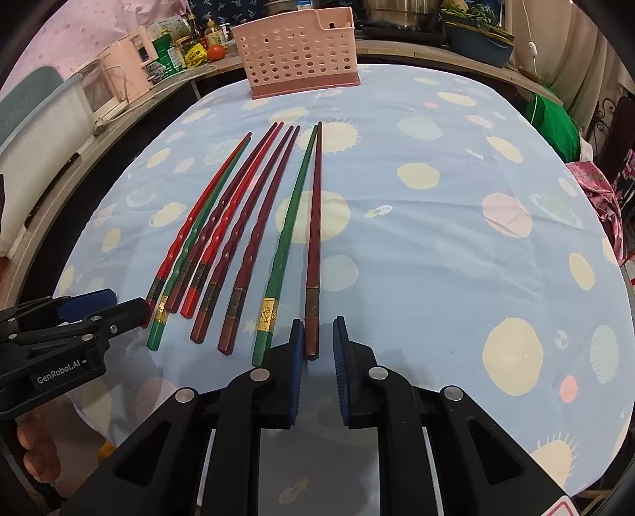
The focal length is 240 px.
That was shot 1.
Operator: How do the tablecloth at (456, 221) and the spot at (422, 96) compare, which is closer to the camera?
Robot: tablecloth at (456, 221)
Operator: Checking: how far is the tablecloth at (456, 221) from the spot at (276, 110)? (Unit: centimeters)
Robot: 27.9
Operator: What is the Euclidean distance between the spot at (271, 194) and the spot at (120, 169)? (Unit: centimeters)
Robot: 58.5
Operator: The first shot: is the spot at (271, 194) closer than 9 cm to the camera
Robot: Nope.
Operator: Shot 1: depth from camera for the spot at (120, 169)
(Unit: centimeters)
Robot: 44.7
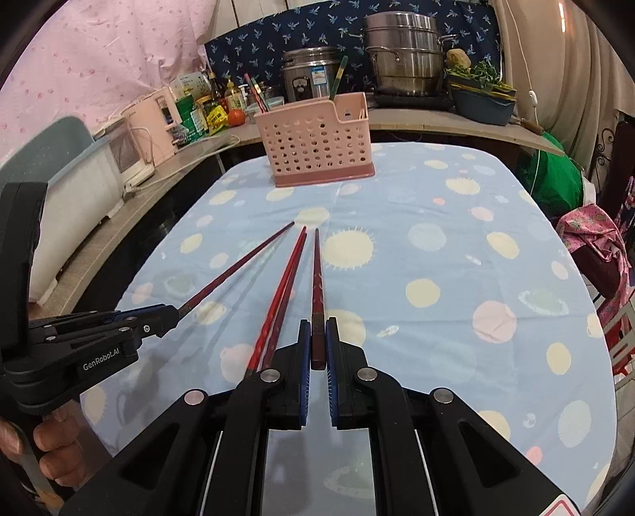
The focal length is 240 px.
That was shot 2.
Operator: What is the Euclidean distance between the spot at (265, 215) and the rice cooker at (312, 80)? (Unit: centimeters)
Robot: 69.2
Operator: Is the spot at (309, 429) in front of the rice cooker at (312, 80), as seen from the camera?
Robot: Yep.
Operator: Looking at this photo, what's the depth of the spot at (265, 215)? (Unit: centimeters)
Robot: 38.0
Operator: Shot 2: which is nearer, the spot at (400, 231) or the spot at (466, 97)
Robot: spot at (400, 231)
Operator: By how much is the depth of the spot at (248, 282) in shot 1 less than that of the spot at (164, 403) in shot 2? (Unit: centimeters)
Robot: 3.7
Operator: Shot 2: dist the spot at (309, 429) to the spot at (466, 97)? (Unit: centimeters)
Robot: 85.8
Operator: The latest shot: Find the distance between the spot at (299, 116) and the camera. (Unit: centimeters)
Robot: 33.8
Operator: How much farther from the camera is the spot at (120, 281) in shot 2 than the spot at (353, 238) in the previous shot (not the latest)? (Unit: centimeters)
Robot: 42.5
